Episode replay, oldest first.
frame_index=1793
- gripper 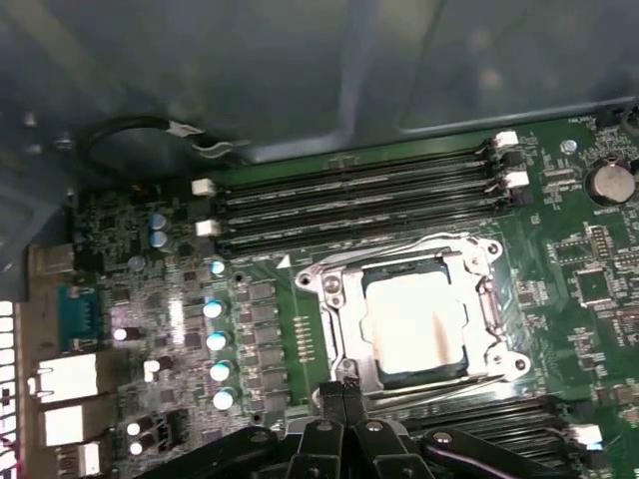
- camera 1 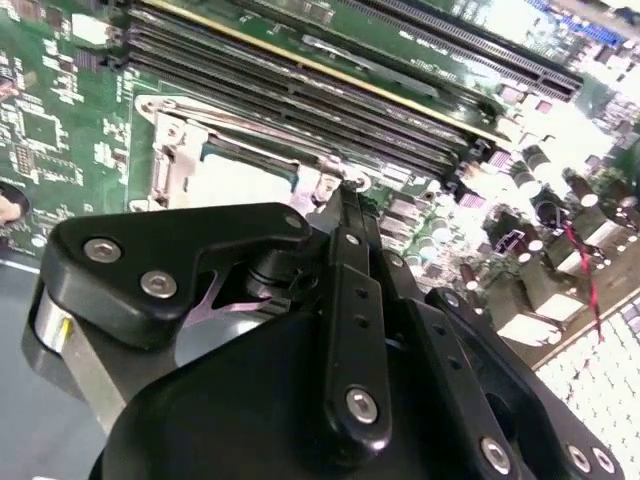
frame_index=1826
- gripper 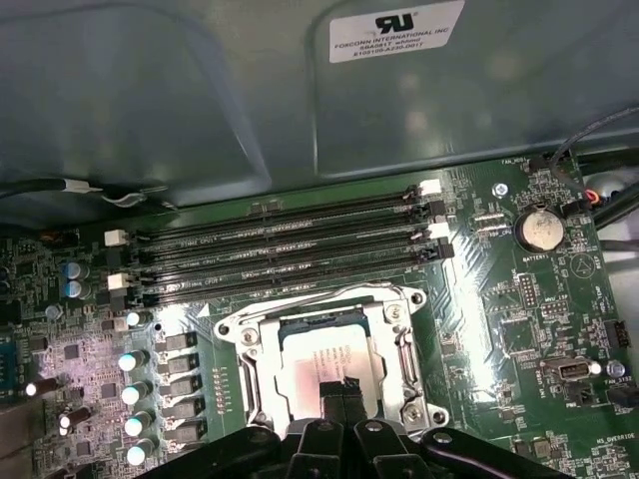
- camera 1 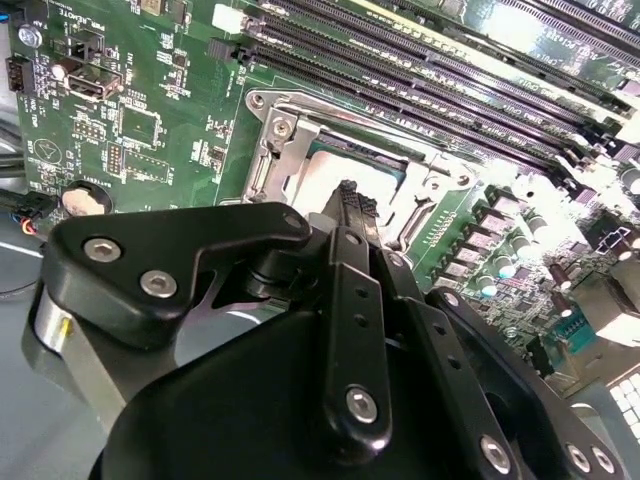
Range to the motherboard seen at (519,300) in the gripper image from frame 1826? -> The distance from the camera to the motherboard seen at (519,300) in the gripper image from frame 1826 is 19.2 cm.
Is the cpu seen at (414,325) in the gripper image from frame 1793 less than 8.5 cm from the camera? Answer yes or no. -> no
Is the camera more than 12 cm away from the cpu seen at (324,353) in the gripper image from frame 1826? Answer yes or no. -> yes
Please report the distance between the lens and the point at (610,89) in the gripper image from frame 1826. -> The z-distance from the camera to the point at (610,89) in the gripper image from frame 1826 is 14.4 cm.
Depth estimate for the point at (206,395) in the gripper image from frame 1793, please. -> Seen from the camera, the point at (206,395) in the gripper image from frame 1793 lies at a depth of 18.6 cm.
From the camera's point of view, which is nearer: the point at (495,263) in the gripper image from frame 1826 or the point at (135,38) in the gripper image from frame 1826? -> From the camera's viewpoint, the closer of the point at (495,263) in the gripper image from frame 1826 and the point at (135,38) in the gripper image from frame 1826 is the point at (135,38) in the gripper image from frame 1826.
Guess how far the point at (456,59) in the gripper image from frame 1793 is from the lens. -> Looking through the camera, the point at (456,59) in the gripper image from frame 1793 is about 14.5 cm away.
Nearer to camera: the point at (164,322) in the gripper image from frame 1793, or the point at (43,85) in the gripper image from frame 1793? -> Looking at the point at (164,322) in the gripper image from frame 1793 and the point at (43,85) in the gripper image from frame 1793, the camera sits closer to the point at (43,85) in the gripper image from frame 1793.
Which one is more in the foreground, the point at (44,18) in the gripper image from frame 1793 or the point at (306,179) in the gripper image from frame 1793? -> Of the point at (44,18) in the gripper image from frame 1793 and the point at (306,179) in the gripper image from frame 1793, the one in front from the camera's view is the point at (44,18) in the gripper image from frame 1793.
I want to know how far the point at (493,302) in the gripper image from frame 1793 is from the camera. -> Seen from the camera, the point at (493,302) in the gripper image from frame 1793 lies at a depth of 18.7 cm.
